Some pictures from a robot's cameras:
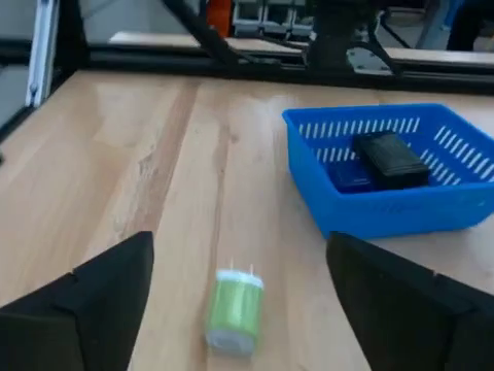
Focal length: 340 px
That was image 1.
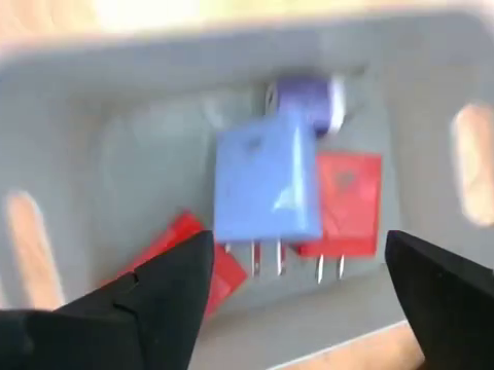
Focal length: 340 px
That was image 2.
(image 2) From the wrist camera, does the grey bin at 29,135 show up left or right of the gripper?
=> Left, judging by the image.
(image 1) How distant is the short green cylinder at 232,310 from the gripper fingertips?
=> Around 3.2 inches to the short green cylinder at 232,310.
